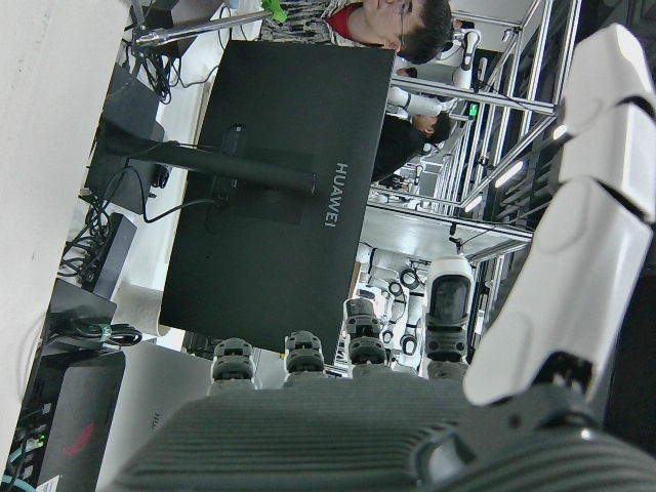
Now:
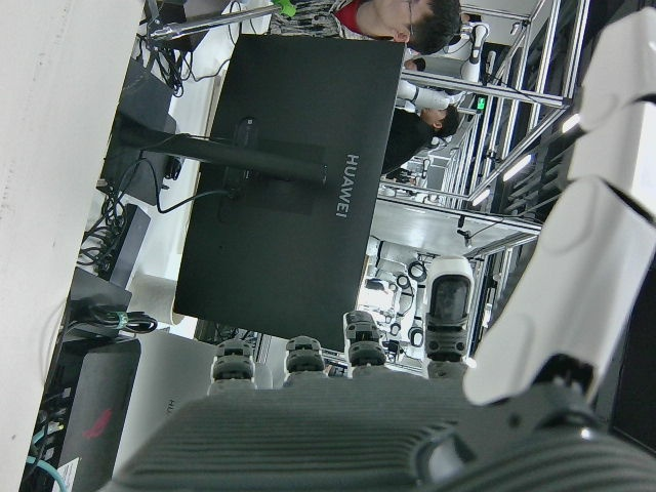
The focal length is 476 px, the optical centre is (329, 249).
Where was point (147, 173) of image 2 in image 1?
[133, 182]
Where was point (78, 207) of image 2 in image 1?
[59, 217]
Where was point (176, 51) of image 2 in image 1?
[164, 57]
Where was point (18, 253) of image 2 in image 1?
out of view
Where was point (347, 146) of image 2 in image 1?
[337, 154]
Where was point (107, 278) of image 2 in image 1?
[90, 289]
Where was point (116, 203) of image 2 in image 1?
[100, 212]
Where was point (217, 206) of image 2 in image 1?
[205, 215]
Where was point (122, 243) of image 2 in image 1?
[107, 253]
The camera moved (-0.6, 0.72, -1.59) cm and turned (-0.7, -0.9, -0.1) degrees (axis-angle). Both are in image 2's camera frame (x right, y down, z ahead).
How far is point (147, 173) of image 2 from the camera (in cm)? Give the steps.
In image 1: (133, 182)
Lens distortion: small
Corrected for the turn = (133, 182) rotated by (0.7, 0.9, 0.1) degrees = (141, 176)
Parallax in x = 141 - 147 = -6 px, too small to triangulate
Depth by eye ≈ 109.3 cm
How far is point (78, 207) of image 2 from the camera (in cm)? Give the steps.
In image 1: (59, 217)
Lens distortion: small
Corrected for the turn = (59, 217) rotated by (0.7, 0.9, 0.1) degrees = (69, 211)
Parallax in x = 69 - 78 = -9 px, too small to triangulate
Depth by eye ≈ 57.5 cm
